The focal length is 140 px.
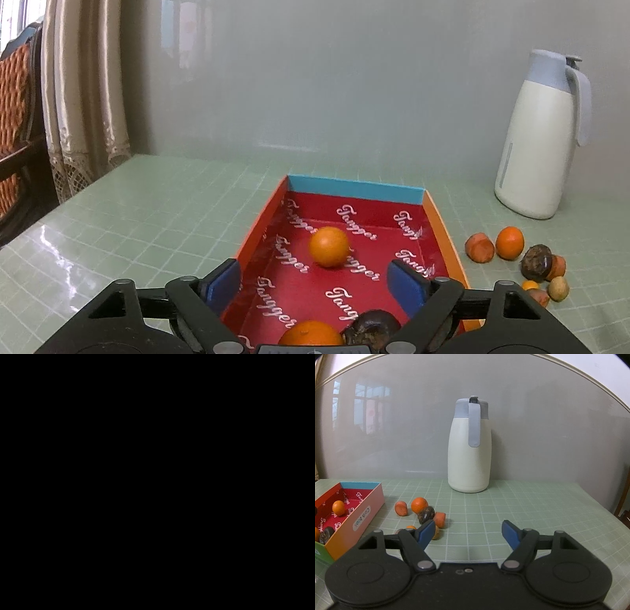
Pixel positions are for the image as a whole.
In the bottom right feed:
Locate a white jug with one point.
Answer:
(469, 446)

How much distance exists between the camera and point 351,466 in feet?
1.66

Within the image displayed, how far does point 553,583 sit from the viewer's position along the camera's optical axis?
0.04 meters

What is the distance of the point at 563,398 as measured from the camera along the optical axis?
412 mm

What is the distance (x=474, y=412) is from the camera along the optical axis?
0.30 meters

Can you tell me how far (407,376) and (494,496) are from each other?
521 millimetres

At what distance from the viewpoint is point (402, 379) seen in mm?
383

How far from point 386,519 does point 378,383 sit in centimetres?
51.2

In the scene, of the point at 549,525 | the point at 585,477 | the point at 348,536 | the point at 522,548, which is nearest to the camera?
the point at 522,548

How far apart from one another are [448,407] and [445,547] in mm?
430

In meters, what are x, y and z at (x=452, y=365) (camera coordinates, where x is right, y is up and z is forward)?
(-0.057, 0.425, 0.375)

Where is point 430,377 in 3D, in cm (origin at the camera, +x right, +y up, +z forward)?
(-13.5, 38.6, 39.0)

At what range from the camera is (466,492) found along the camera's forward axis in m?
0.42

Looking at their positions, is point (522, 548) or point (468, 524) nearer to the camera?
point (522, 548)

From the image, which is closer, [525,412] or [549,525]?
[549,525]

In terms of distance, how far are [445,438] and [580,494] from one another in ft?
1.80

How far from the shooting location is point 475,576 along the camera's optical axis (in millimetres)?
50

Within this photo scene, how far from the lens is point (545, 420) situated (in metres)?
0.46
